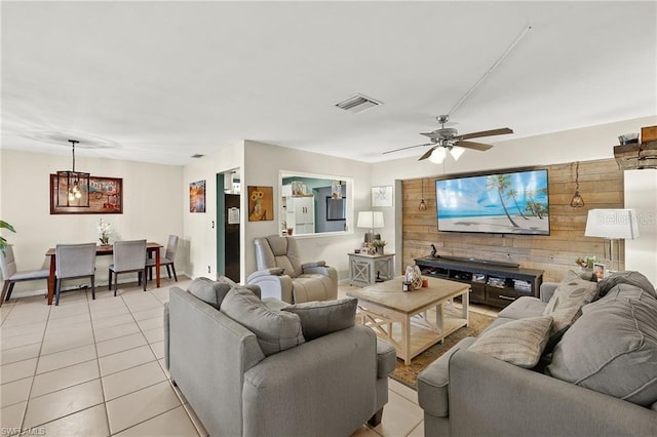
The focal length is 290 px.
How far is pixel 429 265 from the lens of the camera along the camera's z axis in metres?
4.65

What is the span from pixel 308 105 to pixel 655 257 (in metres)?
4.04

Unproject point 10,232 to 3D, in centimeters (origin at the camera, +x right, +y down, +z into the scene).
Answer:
(-502, 22, 459)

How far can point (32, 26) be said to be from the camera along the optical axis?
167 centimetres

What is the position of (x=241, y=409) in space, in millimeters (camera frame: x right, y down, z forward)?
(-400, 883, 1340)

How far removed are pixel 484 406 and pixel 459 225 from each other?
3.86 meters

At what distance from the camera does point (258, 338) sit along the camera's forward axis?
1.47m

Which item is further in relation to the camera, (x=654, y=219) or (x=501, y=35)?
(x=654, y=219)

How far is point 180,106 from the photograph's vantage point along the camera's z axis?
113 inches

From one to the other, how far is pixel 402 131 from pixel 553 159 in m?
2.03

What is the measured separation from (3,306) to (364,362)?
18.0 feet

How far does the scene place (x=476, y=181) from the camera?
14.8 feet

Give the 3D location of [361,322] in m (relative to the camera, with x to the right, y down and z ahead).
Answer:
(0.38, 1.18, 3.28)

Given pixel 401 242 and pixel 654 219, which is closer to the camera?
pixel 654 219

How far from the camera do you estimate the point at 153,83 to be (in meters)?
2.38

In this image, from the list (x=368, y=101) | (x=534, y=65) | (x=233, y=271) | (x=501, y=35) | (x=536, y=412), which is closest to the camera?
(x=536, y=412)

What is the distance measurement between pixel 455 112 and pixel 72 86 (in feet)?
11.7

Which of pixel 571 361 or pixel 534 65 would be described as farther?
pixel 534 65

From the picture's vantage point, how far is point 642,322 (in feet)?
3.96

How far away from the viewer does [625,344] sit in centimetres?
106

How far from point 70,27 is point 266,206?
291 centimetres

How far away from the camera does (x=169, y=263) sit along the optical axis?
5.55 meters

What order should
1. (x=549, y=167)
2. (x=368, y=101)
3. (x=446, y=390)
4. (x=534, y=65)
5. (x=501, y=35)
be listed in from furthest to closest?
1. (x=549, y=167)
2. (x=368, y=101)
3. (x=534, y=65)
4. (x=501, y=35)
5. (x=446, y=390)
